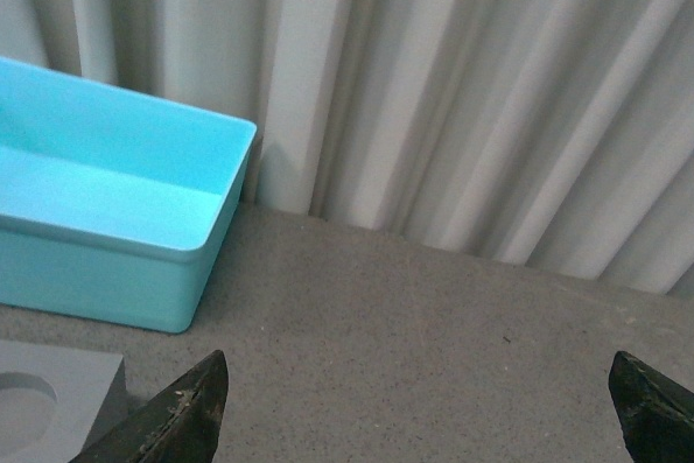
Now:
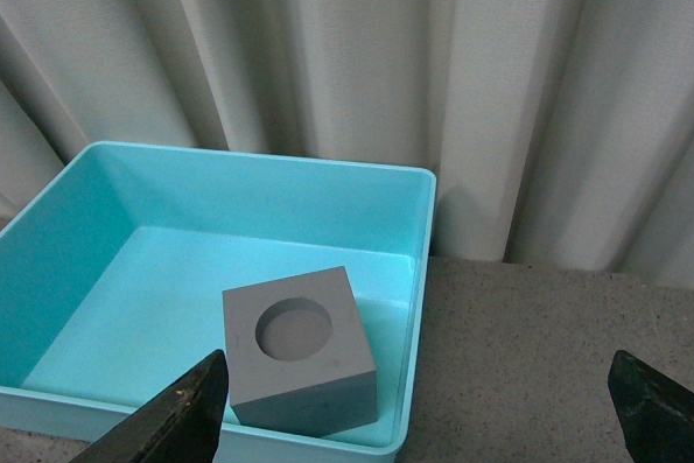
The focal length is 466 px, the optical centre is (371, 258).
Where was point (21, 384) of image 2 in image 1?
out of view
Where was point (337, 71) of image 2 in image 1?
[188, 27]
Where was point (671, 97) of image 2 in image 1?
[414, 92]
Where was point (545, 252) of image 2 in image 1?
[340, 215]
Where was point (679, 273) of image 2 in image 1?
[432, 240]
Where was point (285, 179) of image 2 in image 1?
[130, 110]
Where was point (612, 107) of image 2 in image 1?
[383, 98]
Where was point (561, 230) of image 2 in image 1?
[352, 195]
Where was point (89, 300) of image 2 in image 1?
out of view
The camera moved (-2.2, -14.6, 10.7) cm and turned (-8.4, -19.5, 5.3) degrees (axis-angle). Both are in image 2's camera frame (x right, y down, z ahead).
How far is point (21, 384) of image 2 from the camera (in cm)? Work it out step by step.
Match in image 1: out of view, so can't triangulate
Depth ≈ 37.0 cm
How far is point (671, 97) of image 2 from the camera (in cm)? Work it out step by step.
Match in image 1: (414, 92)
Lens distortion: small
Corrected for the turn = (414, 92) rotated by (8.4, 19.5, -5.3) degrees = (573, -23)
Disparity in y = -23 - 97 = -120 px
Pixels from centre = -23 - 258 = -281 px
Depth = (focal length × move down - pixels from centre × move ahead) / disparity = (466 × (-14.6) - (-281) × 10.7) / (-120) = (-6803.6 - (-3006.7)) / (-120) = -3796.9 / (-120) = 31.6 cm
